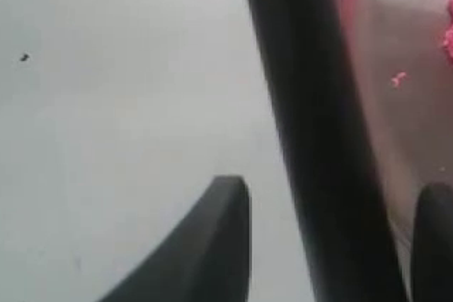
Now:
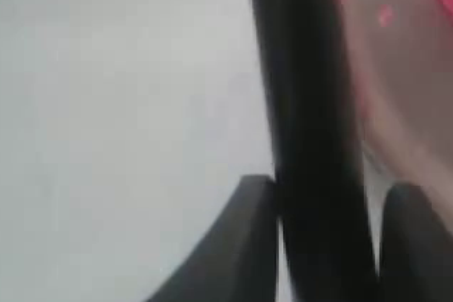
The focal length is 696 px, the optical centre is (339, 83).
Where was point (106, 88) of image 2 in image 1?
[122, 152]
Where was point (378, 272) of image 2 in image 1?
on the gripper
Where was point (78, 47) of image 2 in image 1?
[96, 111]
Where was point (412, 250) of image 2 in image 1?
on the gripper
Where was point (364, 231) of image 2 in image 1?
on the gripper
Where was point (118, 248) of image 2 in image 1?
out of view
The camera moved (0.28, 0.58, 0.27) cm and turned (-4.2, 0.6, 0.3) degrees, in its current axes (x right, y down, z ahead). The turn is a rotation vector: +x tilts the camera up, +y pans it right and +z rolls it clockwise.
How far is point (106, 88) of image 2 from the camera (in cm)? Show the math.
Match in image 1: (122, 152)
Lens distortion: small
Without the rotation = (122, 152) rotated by (4.2, -0.6, -0.3) degrees = (115, 102)
Disparity in y = 102 - 88 = 14 px
Pixels from centre = 102 - 83 = 19 px
Depth = (focal length * move down - pixels from centre * move ahead) / disparity = (696 * 0.58 - 19 * 0.27) / 14 = (403.68 - 5.13) / 14 = 398.55 / 14 = 28.5 cm
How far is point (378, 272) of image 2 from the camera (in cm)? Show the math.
Match in image 1: it moves with the camera, so can't triangulate
Estimated depth ~ 8.8 cm
